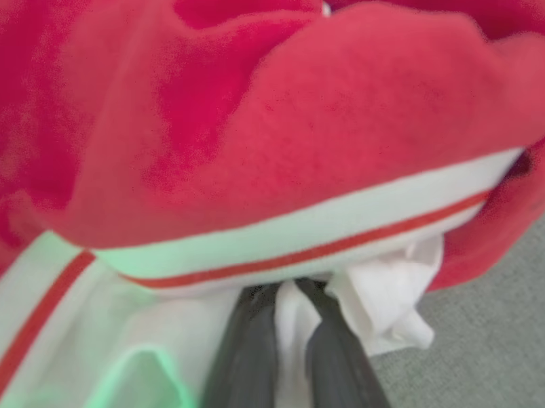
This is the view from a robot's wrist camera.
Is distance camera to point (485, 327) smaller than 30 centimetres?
yes
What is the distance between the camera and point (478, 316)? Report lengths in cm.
11.7 centimetres
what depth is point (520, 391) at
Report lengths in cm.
11.6 centimetres
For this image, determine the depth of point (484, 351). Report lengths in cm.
11.6 centimetres
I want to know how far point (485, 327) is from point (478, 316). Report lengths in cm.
0.5 centimetres
